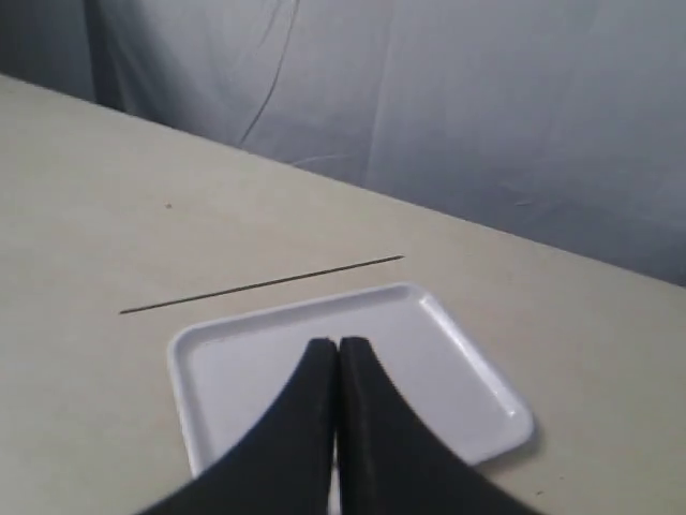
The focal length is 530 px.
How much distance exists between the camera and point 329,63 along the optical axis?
796 millimetres

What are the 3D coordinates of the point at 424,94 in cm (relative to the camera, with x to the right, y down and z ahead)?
(11.9, -19.9, 75.4)

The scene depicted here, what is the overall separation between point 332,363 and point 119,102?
4.323 ft

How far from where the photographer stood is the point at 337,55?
2.572ft

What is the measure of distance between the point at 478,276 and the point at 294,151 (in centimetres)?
43.4

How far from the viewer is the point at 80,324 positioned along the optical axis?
451 mm

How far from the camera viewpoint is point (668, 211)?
68.6cm

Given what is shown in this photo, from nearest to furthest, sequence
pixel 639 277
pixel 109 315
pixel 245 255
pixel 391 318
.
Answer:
1. pixel 109 315
2. pixel 391 318
3. pixel 245 255
4. pixel 639 277

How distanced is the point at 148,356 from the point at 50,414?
7.8 cm

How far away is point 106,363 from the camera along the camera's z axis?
16.61 inches

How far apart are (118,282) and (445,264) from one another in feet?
1.12

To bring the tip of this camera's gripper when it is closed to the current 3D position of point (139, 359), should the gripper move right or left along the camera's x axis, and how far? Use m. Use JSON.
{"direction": "left", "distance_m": 0.162}

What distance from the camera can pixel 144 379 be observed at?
0.41 metres

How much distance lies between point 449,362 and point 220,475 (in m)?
0.42

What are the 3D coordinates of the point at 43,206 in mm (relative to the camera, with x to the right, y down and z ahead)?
(-328, -31, 587)

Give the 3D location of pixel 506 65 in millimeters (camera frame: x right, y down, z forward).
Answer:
(214, -219, 688)

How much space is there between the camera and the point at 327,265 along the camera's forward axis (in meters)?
0.57

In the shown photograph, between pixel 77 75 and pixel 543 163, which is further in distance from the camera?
pixel 77 75

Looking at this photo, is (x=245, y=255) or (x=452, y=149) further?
(x=452, y=149)

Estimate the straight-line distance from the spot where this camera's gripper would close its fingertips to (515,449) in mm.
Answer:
331

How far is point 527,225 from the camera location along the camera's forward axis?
77.7 centimetres

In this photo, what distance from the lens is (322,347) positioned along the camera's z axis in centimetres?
11.0

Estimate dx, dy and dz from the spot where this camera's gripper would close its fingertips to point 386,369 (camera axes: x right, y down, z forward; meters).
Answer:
(0.039, 0.083, 0.332)

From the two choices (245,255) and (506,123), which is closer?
(245,255)

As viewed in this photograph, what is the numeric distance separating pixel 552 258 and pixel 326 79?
420mm

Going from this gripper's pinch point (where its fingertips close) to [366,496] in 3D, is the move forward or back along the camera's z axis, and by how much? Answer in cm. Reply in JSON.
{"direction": "back", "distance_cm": 5.7}

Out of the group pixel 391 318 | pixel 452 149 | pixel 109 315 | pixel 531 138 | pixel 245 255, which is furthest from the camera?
pixel 452 149
